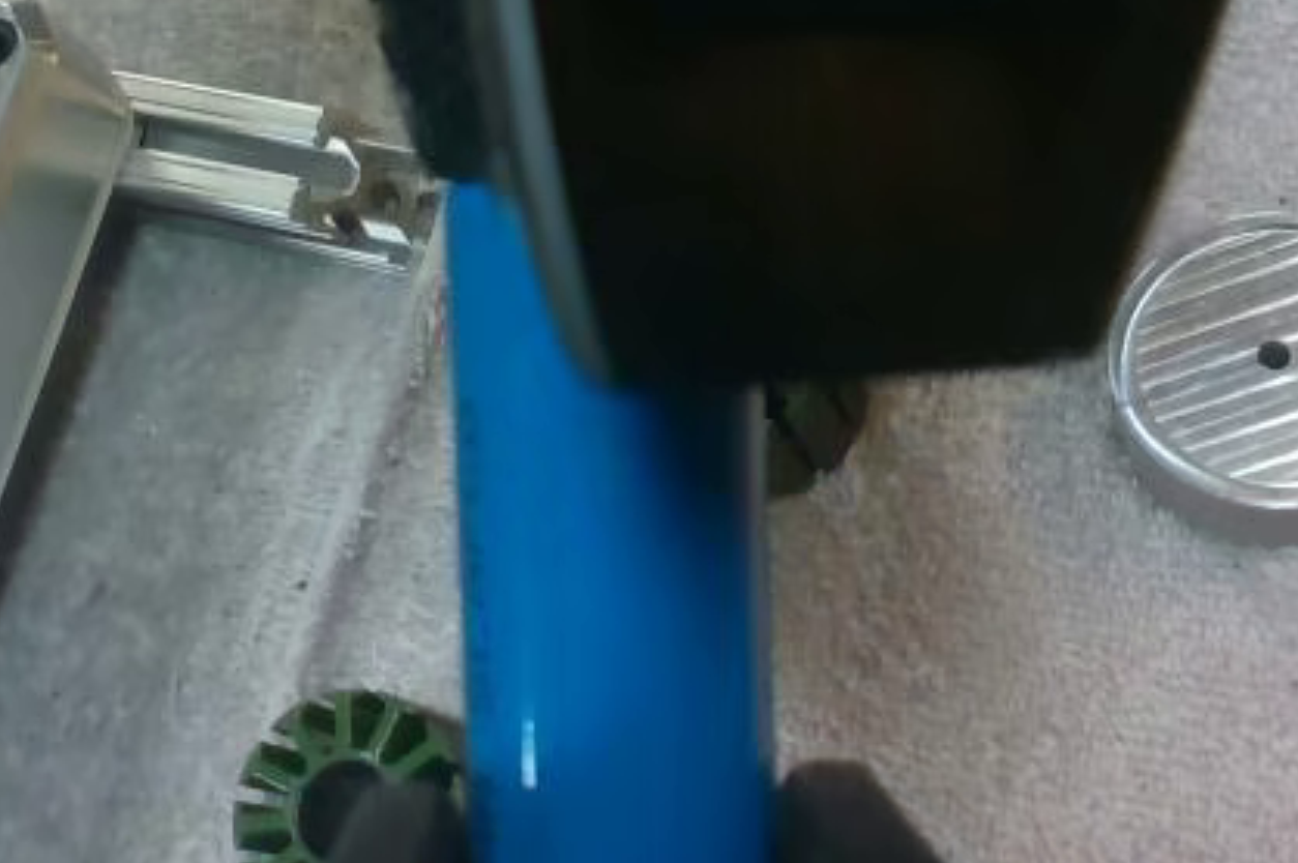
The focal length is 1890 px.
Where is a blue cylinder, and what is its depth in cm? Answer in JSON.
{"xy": [616, 603], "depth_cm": 8.8}
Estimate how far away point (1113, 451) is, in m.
0.322
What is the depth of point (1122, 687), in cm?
31.0
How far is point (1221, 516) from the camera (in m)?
0.299
